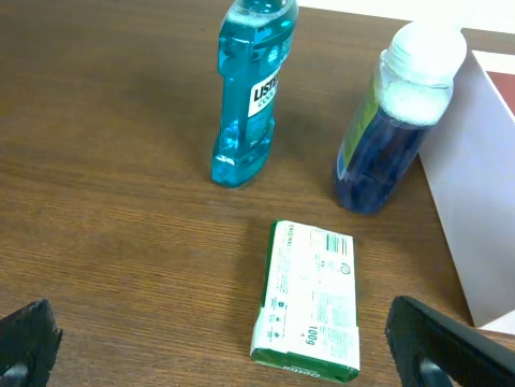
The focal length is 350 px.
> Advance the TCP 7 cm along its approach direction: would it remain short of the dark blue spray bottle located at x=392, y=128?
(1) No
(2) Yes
(2) Yes
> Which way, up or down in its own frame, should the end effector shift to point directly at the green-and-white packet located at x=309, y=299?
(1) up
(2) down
(2) down
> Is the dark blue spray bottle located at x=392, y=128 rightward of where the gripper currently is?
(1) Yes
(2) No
(1) Yes
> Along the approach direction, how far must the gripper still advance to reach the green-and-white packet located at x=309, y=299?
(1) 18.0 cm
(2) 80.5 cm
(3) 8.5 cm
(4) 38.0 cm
(3) 8.5 cm
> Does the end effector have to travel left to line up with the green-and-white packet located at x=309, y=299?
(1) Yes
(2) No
(2) No
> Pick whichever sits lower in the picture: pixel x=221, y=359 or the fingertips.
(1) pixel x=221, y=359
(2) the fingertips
(1) pixel x=221, y=359
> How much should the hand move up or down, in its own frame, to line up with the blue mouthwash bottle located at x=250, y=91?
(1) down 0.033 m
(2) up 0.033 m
(2) up 0.033 m
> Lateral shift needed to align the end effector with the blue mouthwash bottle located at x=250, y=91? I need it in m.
Right 0.015 m.
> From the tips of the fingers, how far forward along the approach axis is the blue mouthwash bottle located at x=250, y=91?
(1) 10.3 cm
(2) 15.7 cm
(2) 15.7 cm
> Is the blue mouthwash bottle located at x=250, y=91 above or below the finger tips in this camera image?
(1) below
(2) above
(2) above
